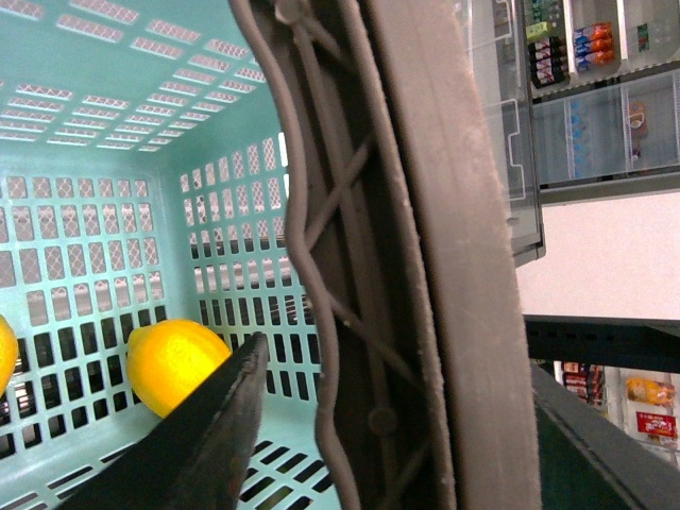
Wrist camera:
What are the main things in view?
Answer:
basket, yellow fruit, gripper, shelves with packaged goods
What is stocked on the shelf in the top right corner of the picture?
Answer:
drink bottles
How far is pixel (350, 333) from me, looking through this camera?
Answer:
76 millimeters
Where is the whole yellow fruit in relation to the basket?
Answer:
The yellow fruit is inside the basket.
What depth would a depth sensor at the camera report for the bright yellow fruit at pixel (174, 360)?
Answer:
292 millimeters
